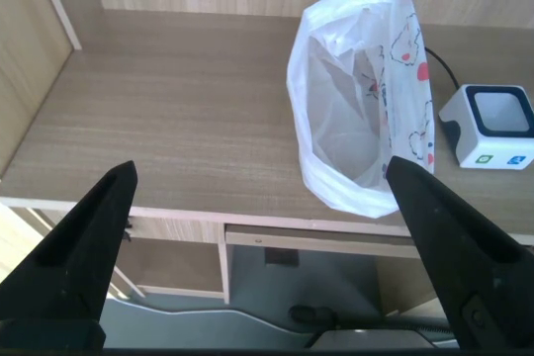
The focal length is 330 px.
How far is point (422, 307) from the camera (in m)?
0.82
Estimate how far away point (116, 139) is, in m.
0.50
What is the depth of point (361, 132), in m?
0.48
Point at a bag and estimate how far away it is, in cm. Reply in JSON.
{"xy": [359, 87], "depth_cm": 54.9}
